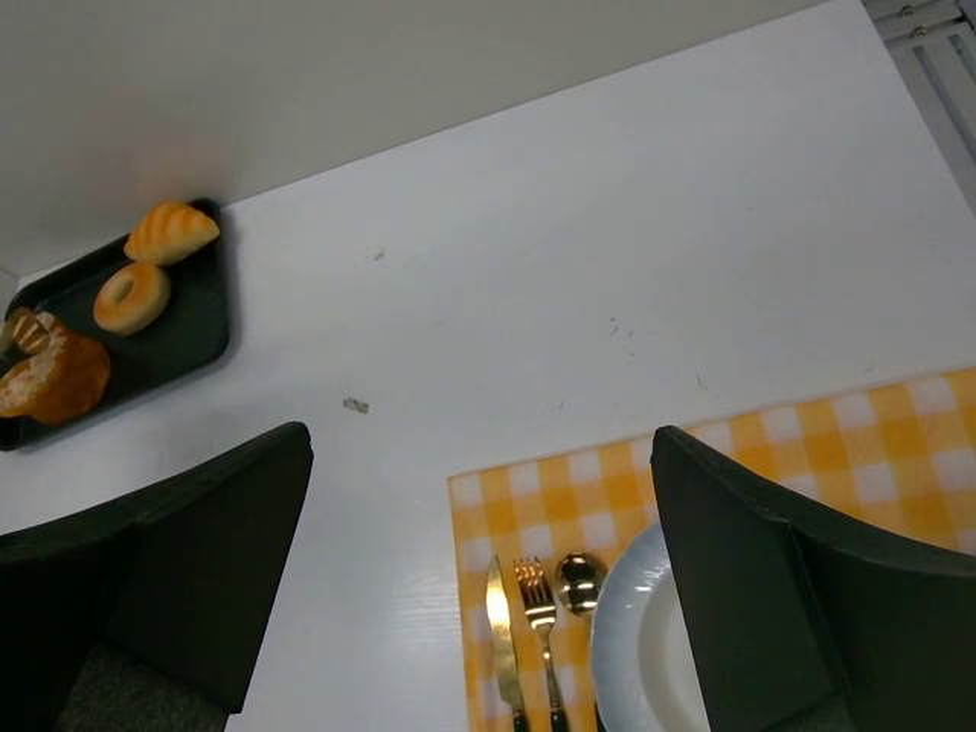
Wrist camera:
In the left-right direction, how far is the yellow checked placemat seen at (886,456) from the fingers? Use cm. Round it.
27 cm to the right or so.

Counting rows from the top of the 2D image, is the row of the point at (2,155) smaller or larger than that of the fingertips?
The row number is smaller for the point at (2,155).

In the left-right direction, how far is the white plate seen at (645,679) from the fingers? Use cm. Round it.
10 cm to the right or so.

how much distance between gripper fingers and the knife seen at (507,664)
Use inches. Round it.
It measures 14 in.

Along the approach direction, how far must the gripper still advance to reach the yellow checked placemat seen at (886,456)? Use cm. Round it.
Roughly 14 cm.

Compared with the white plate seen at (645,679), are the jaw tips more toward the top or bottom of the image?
The jaw tips are closer to the top edge than the white plate seen at (645,679).

